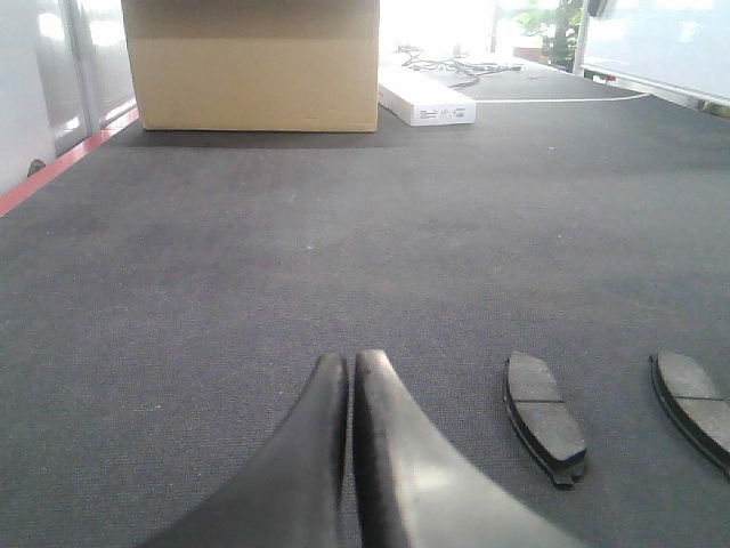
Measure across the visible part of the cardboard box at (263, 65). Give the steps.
Actual size ≈ 45.1 cm
Opposite edges: (131, 65), (376, 65)
Apparent size = 376 - 131 = 245 px
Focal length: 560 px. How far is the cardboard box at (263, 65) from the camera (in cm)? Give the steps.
Distance = focal length × actual size / apparent size = 560 × 45.1 / 245 = 103.1 cm
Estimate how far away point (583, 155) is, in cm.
95.7
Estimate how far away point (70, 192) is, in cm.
76.9
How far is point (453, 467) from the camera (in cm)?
8.0
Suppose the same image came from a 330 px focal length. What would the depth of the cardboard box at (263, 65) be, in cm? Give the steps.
Distance = focal length × actual size / apparent size = 330 × 45.1 / 245 = 60.7 cm
